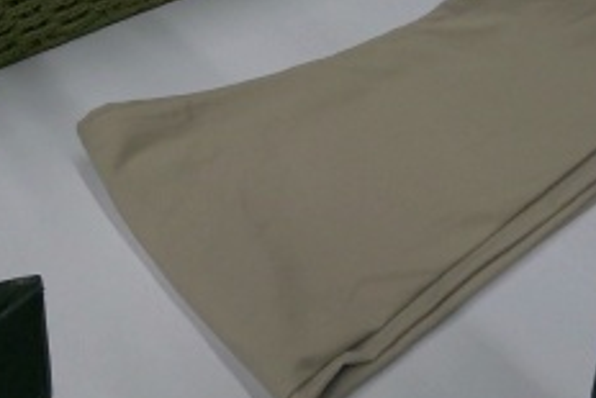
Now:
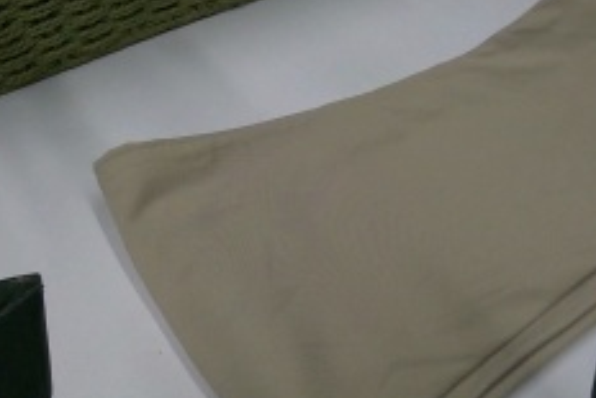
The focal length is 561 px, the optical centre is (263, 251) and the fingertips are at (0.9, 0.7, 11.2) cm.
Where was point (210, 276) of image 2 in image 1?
[190, 215]
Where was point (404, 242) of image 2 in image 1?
[367, 180]
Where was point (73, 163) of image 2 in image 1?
[56, 128]
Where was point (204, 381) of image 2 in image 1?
[187, 306]
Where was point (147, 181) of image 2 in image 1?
[129, 136]
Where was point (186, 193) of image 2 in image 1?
[165, 146]
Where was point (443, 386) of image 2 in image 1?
[405, 297]
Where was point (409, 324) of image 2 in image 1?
[374, 248]
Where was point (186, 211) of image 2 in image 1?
[165, 162]
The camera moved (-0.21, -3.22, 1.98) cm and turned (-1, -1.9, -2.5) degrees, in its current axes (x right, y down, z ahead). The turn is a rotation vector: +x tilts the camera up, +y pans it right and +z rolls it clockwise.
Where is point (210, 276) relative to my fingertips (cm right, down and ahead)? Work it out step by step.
Match in image 1: (190, 215)
Lens distortion: small
Corrected for the turn = (190, 215) rotated by (1, 1.9, 2.5) degrees = (211, 203)
Parallax in y = 203 − 276 = -73 px
Pixels from centre = 203 − 251 = -48 px
Depth = (focal length × move down − pixels from centre × move ahead) ÷ parallax = (561 × (-3.22) − (-48) × 1.98) ÷ (-73) = (-1806.42 − (-95.04)) ÷ (-73) = -1711.38 ÷ (-73) = 23.4 cm
Right of the camera = (x − centre x) × depth ÷ focal length = (210 − 263) × 23.4 ÷ 561 = -2.2 cm
Down from the camera = (y − centre y) × depth ÷ focal length = (276 − 251) × 23.4 ÷ 561 = 1.0 cm
Offset = (right, down, depth) − fingertips = (-2.2, 1.0, 23.4) − (0.9, 0.7, 11.2) = (-3.1, 0.3, 12.2) cm
Between the fingers? no
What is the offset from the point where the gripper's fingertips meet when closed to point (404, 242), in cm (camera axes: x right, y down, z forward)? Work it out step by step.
Match in image 1: (367, 180)
Lens distortion: small
Corrected for the turn = (367, 180) rotated by (1, 1.9, 2.5) degrees = (390, 175)
Parallax in y = 175 − 242 = -67 px
Pixels from centre = 175 − 251 = -76 px
Depth = (focal length × move down − pixels from centre × move ahead) ÷ parallax = (561 × (-3.22) − (-76) × 1.98) ÷ (-67) = (-1806.42 − (-150.48)) ÷ (-67) = -1655.94 ÷ (-67) = 24.7 cm
Right of the camera = (x − centre x) × depth ÷ focal length = (404 − 263) × 24.7 ÷ 561 = 6.2 cm
Down from the camera = (y − centre y) × depth ÷ focal length = (242 − 251) × 24.7 ÷ 561 = -0.4 cm
Offset = (right, down, depth) − fingertips = (6.2, -0.4, 24.7) − (0.9, 0.7, 11.2) = (5.3, -1.1, 13.5) cm
Between the fingers? no
